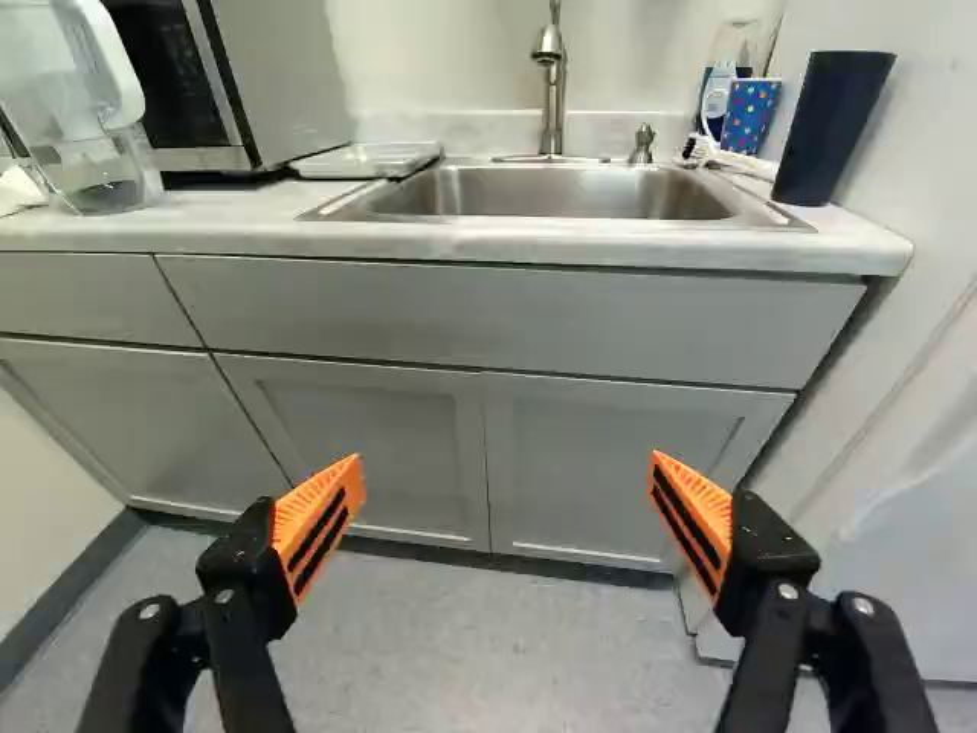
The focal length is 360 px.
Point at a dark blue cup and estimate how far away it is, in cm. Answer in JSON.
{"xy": [832, 125], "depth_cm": 42.5}
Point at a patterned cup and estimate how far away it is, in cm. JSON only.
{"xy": [748, 116], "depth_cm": 65.6}
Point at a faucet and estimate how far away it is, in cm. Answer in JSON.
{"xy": [550, 78], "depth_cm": 68.6}
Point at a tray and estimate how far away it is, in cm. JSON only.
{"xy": [368, 161], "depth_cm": 68.7}
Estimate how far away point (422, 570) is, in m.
0.908
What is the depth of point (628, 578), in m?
0.904
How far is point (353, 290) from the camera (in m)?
0.485
